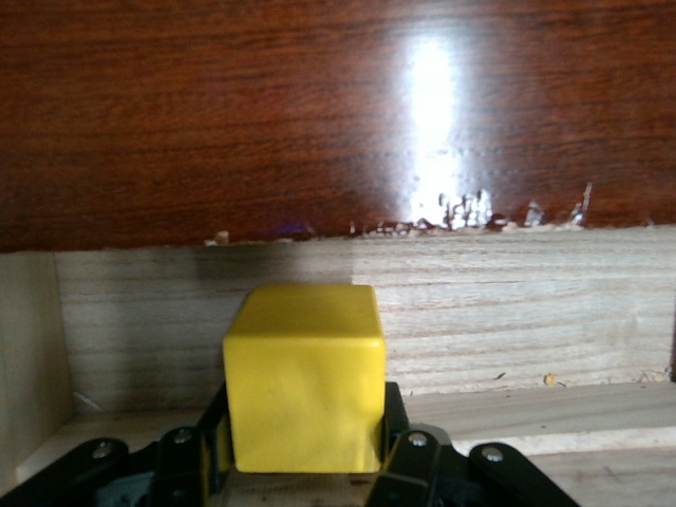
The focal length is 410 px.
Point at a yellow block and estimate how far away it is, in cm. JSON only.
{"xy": [303, 345], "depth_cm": 12.2}
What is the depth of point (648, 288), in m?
0.202
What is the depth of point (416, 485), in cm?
9.0
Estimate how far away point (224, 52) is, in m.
0.095
